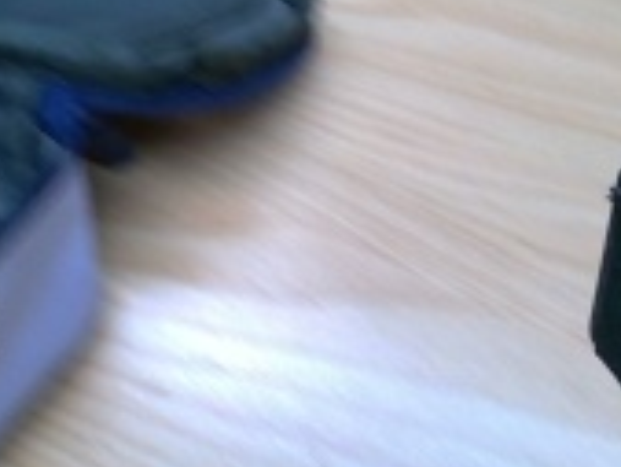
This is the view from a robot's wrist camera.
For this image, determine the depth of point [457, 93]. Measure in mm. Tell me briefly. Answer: I'd estimate 236 millimeters.
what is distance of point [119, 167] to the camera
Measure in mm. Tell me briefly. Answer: 213 millimeters.
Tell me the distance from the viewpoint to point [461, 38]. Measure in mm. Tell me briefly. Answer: Looks like 251 millimeters.
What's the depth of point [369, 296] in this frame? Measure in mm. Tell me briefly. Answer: It's roughly 192 millimeters from the lens.
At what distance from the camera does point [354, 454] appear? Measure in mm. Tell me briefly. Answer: It's 168 millimeters away.
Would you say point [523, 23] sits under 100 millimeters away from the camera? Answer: No.
